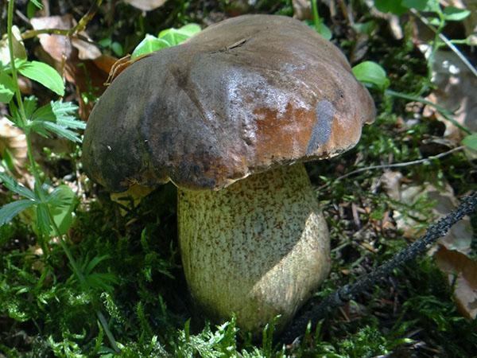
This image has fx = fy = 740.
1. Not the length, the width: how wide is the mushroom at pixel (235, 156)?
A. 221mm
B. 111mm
B
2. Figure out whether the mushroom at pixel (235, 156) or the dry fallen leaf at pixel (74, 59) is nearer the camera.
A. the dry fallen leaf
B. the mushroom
B
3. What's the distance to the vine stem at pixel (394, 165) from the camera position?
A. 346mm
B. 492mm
A
